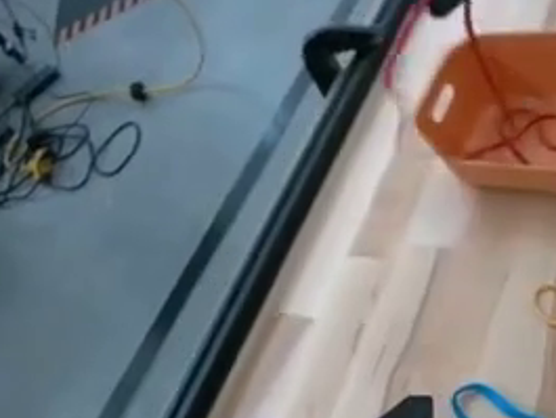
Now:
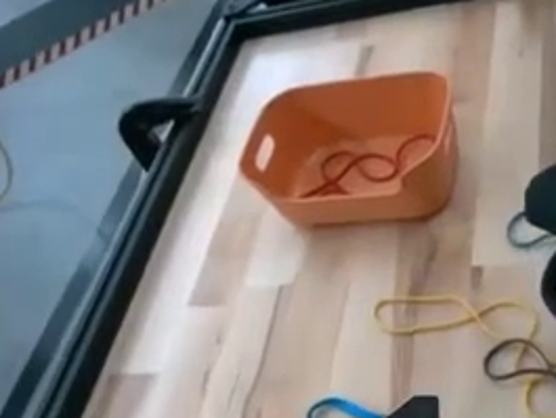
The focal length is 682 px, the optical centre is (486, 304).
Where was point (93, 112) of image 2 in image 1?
[279, 2]
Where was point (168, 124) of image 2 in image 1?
[349, 54]
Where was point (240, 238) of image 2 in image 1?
[406, 188]
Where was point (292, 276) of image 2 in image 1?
[455, 239]
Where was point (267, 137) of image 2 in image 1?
[447, 87]
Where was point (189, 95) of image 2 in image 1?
[371, 24]
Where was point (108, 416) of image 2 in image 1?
[265, 354]
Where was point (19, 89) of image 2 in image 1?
out of view
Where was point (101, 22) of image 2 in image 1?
out of view
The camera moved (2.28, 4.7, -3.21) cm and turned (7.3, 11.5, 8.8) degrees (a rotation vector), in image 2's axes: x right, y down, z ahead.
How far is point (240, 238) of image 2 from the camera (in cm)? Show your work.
Same point in image 1: (406, 188)
Lens distortion: small
Without the rotation = (406, 188) rotated by (-7.3, -11.5, -8.8) degrees = (253, 297)
Shift in y = 297 - 238 = 59 px
Pixels from centre = 297 - 304 = -7 px
Depth = (focal length × move down - pixels from centre × move ahead) / shift = (682 × 4.7 - (-7) × (-3.21)) / 59 = (3205.4 - 22.47) / 59 = 3182.93 / 59 = 53.9 cm
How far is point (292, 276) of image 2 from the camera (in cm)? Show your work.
Same point in image 1: (455, 239)
Lens distortion: small
Without the rotation = (455, 239) rotated by (-7.3, -11.5, -8.8) degrees = (312, 342)
Shift in y = 342 - 276 = 66 px
Pixels from centre = 342 - 304 = 38 px
Depth = (focal length × move down - pixels from centre × move ahead) / shift = (682 × 4.7 - 38 × (-3.21)) / 66 = (3205.4 - (-121.98)) / 66 = 3327.38 / 66 = 50.4 cm
